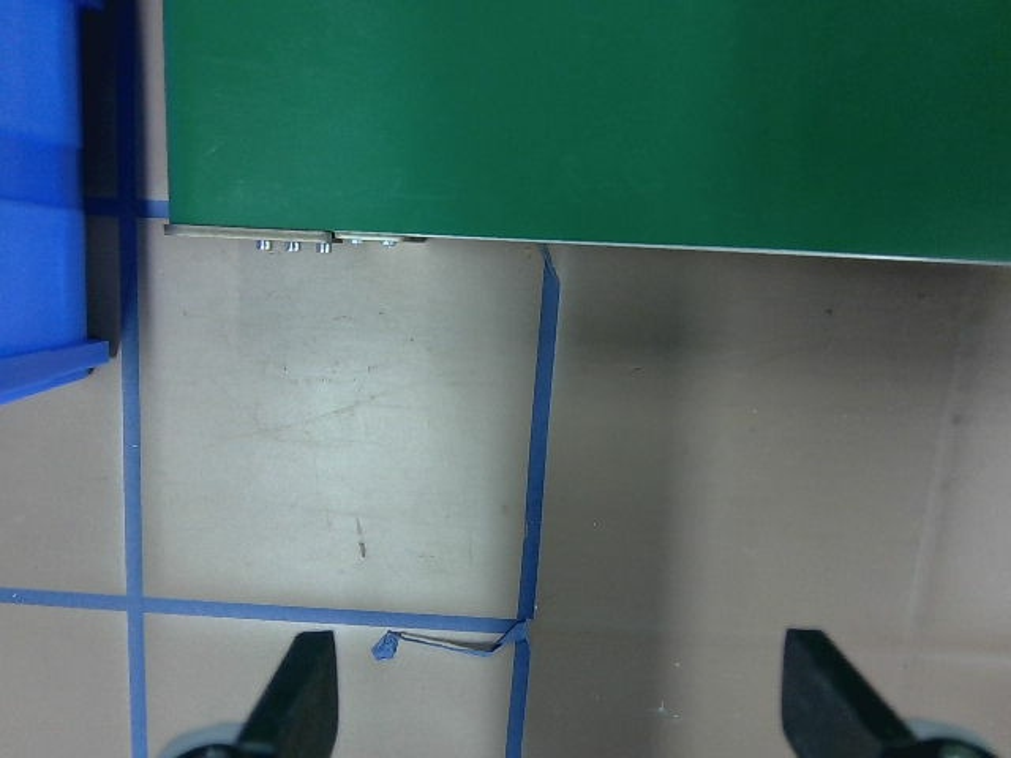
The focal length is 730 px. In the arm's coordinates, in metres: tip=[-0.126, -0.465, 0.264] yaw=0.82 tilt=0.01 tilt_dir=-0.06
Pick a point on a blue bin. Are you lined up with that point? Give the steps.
Blue bin: pixel (48, 351)
Going straight down, the gripper lands at: (530, 421)
Gap right in the picture ≈ -0.244 m
Gap up in the picture ≈ 0.051 m
Picture right, in the arm's axes = (cos(yaw), sin(yaw)) = (cos(0.82), sin(0.82)) = (0.682, 0.731)
Picture up, in the arm's axes = (-sin(yaw), cos(yaw)) = (-0.731, 0.682)
Move = gap right * picture right + gap up * picture up = -0.244 * (0.682, 0.731) + 0.051 * (-0.731, 0.682) = (-0.204, -0.144) m
New position = tip + move = (-0.126, -0.465) + (-0.204, -0.144) = (-0.330, -0.609) m
Length of the move = sqrt((-0.204)^2 + (-0.144)^2) = 0.250 m
Lined up (within 0.02 m)? 0.250 >= 0.02, so no
